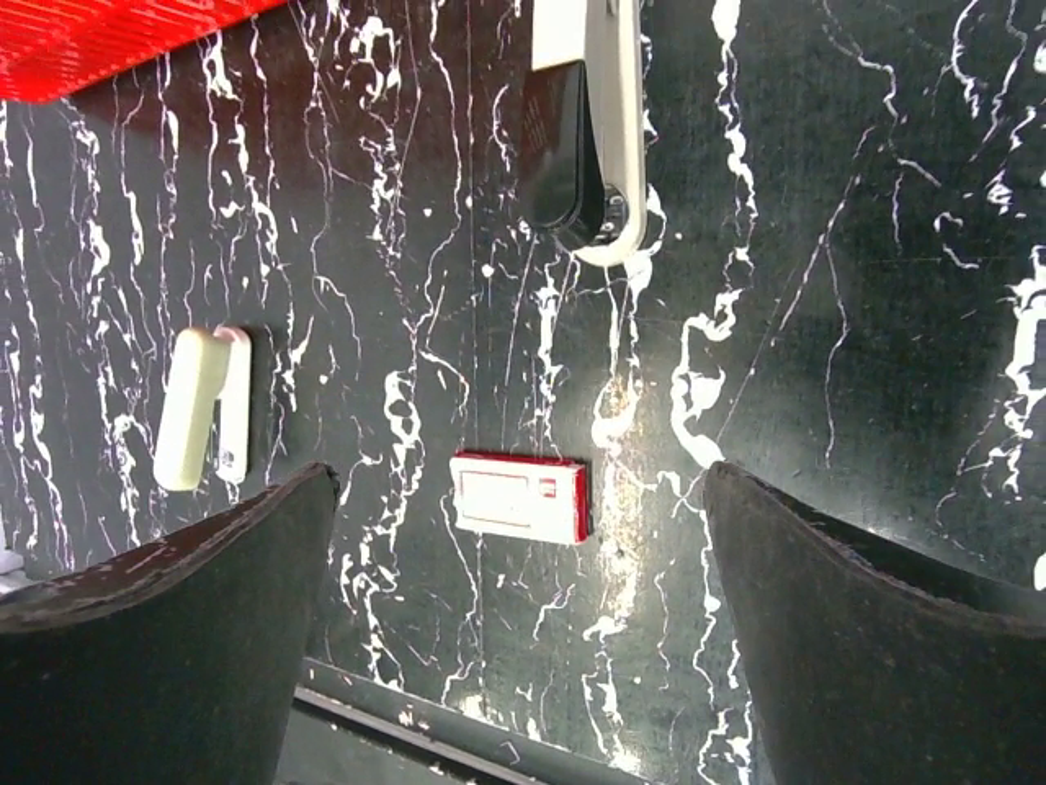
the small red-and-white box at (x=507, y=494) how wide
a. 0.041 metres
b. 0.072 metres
a

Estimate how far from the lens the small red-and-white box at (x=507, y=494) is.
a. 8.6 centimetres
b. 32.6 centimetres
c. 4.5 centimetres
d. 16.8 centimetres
b

